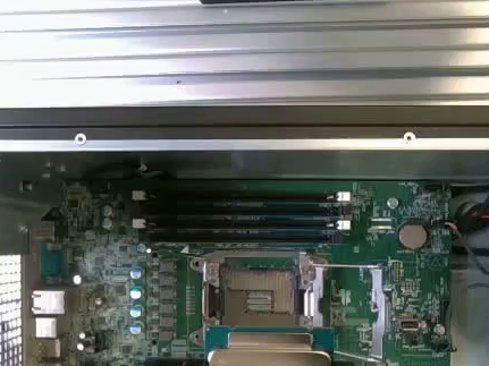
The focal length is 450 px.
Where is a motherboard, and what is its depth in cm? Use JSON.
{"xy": [222, 272], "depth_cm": 33.1}
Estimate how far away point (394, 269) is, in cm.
33.2
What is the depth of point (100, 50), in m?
0.364
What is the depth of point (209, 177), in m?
0.335
